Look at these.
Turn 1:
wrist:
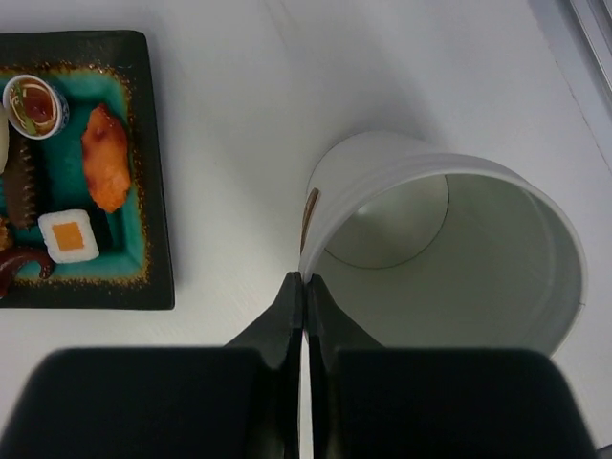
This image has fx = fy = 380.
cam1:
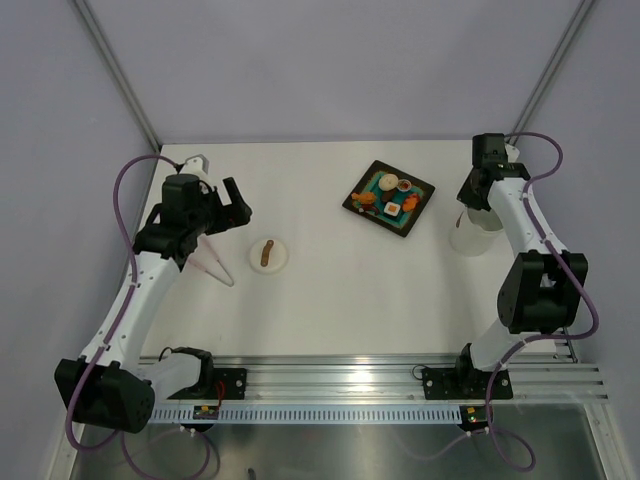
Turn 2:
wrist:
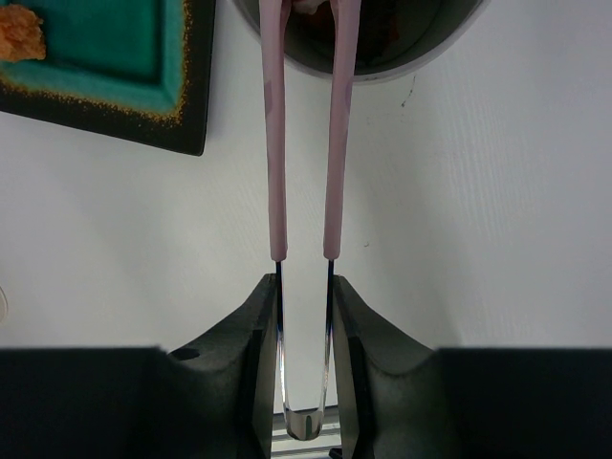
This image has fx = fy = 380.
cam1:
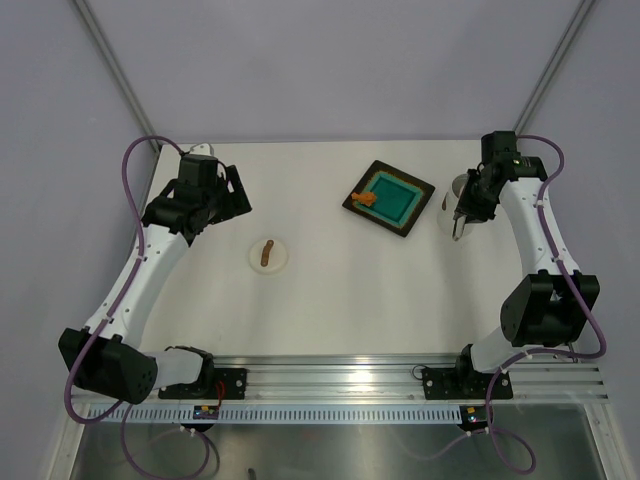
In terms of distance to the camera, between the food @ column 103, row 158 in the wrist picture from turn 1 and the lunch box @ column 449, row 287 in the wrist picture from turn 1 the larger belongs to the food.
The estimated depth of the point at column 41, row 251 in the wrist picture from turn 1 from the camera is 30 centimetres.
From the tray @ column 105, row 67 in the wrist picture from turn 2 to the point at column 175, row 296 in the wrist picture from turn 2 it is 22 centimetres.
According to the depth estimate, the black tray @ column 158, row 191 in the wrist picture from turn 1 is 28 centimetres from the camera.
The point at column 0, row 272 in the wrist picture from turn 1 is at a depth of 29 centimetres.
